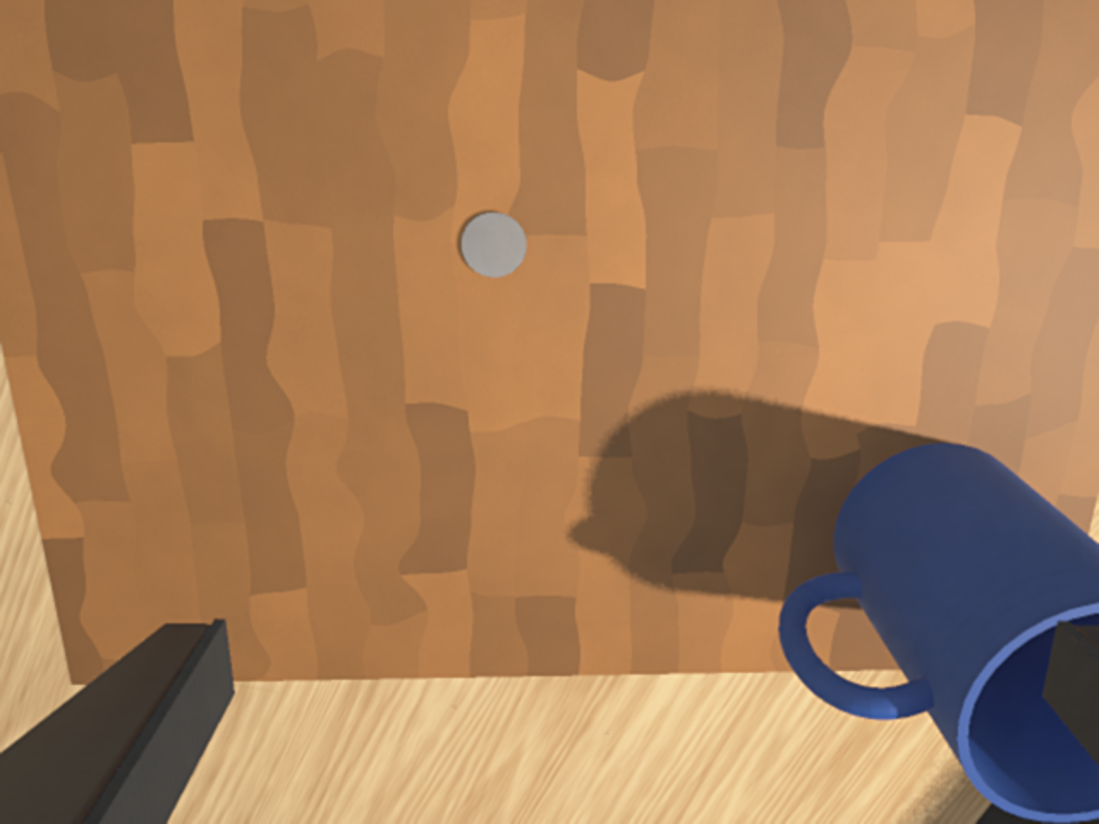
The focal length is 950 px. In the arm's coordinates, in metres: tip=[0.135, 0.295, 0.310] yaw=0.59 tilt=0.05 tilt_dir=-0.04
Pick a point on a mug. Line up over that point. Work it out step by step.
Mug: pixel (959, 613)
Where the gripper would land: (554, 252)
Offset right in the image ~ 0.119 m
Offset up in the image ~ -0.093 m
Image right, in the arm's axes = (cos(yaw), sin(yaw)) = (cos(0.59), sin(0.59)) = (0.831, 0.556)
Image up, in the arm's axes = (-sin(yaw), cos(yaw)) = (-0.556, 0.831)
Move = offset right * image right + offset up * image up = 0.119 * (0.831, 0.556) + (-0.093) * (-0.556, 0.831) = (0.151, -0.011) m
New position = tip + move = (0.135, 0.295) + (0.151, -0.011) = (0.286, 0.284) m
Length of the move = sqrt(0.151**2 + (-0.011)**2) = 0.151 m
Lined up to begin with (within 0.02 m)? 0.151 >= 0.02, so no
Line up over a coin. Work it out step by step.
Coin: pixel (493, 244)
Where the gripper would land: (554, 252)
Offset right in the image ~ -0.022 m
Offset up in the image ~ 0.003 m
Image right, in the arm's axes = (cos(yaw), sin(yaw)) = (cos(0.59), sin(0.59)) = (0.831, 0.556)
Image up, in the arm's axes = (-sin(yaw), cos(yaw)) = (-0.556, 0.831)
Move = offset right * image right + offset up * image up = -0.022 * (0.831, 0.556) + 0.003 * (-0.556, 0.831) = (-0.020, -0.010) m
New position = tip + move = (0.135, 0.295) + (-0.020, -0.010) = (0.115, 0.285) m
Length of the move = sqrt((-0.020)**2 + (-0.010)**2) = 0.022 m
Lined up to begin with (within 0.02 m)? 0.022 >= 0.02, so no
